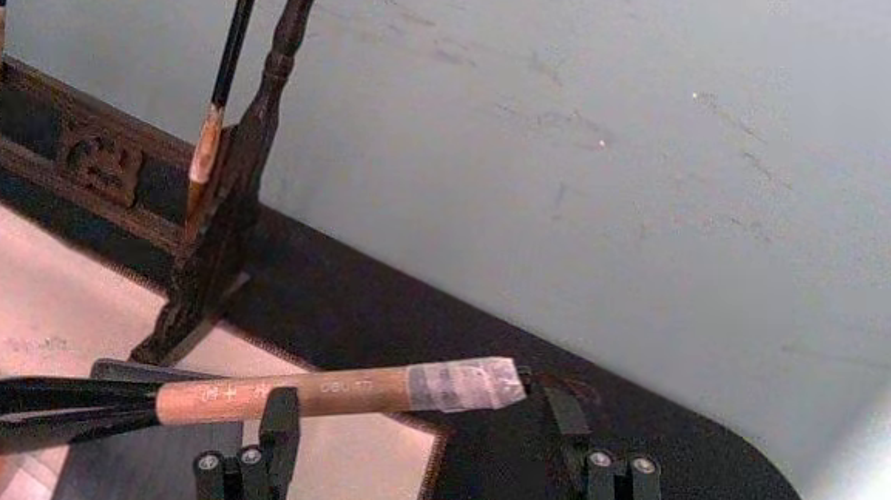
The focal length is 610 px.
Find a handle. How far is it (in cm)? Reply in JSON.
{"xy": [487, 383], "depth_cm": 16.9}
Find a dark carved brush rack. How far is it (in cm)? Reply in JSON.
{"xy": [54, 136], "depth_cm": 32.1}
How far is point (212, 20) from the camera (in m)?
0.462
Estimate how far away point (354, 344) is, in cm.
38.3
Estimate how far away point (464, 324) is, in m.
0.447
